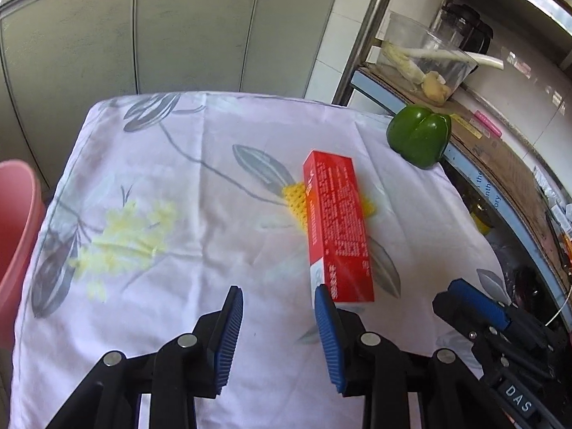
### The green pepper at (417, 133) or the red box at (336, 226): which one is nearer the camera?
the red box

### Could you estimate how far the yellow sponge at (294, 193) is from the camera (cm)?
23.4cm

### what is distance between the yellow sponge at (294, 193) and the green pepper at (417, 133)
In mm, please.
205mm

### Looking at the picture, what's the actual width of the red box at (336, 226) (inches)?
1.8in

